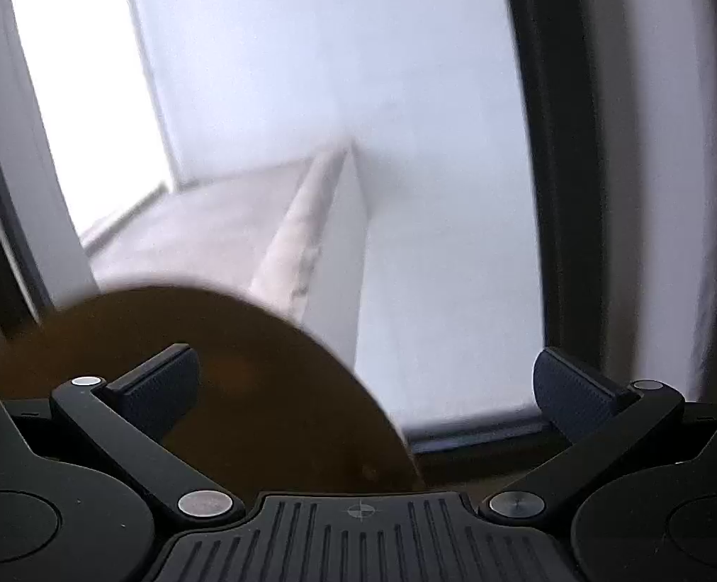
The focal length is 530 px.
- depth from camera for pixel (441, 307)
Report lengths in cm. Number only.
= 39.3
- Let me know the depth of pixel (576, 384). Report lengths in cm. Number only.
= 10.2
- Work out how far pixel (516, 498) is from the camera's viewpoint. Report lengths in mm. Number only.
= 64
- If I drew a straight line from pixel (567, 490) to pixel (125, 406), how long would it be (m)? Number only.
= 0.079
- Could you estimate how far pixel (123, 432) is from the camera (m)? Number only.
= 0.078
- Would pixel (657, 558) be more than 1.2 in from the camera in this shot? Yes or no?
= yes
